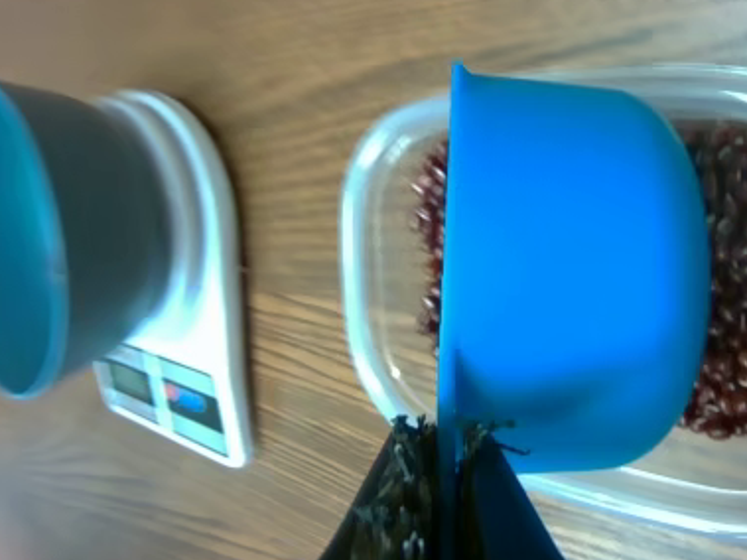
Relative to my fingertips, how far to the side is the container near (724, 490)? Right: 2.8 inches
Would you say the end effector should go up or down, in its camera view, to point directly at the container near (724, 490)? Down
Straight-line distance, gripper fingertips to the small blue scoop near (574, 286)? 1.4 inches
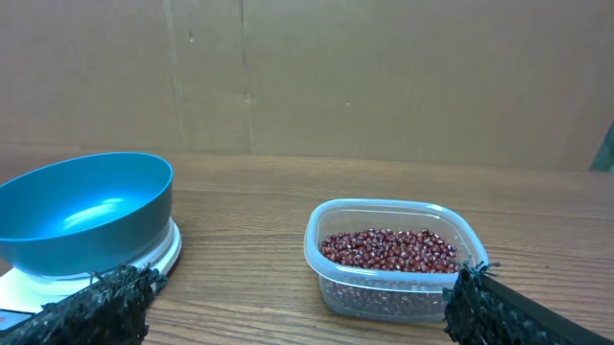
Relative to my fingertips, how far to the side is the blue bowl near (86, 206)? Left: 10.4 inches
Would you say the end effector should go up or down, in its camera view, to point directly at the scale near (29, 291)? Down
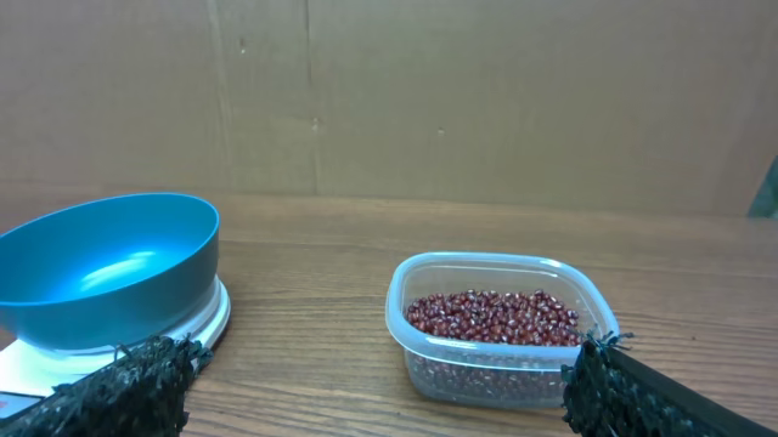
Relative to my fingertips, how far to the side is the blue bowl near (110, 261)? Left: 10.4 inches
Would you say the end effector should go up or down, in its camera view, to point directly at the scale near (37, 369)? Down
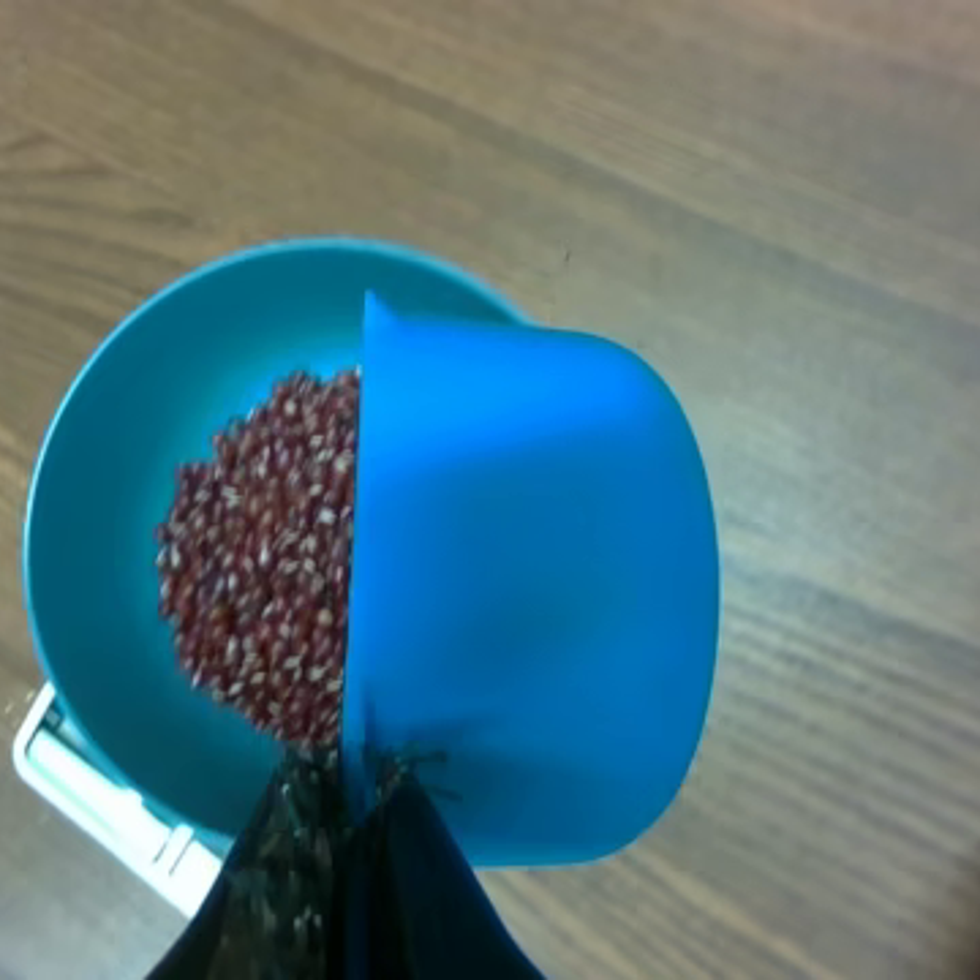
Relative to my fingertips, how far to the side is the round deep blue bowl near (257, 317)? Left: 1.4 inches
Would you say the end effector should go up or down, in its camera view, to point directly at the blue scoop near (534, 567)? Up
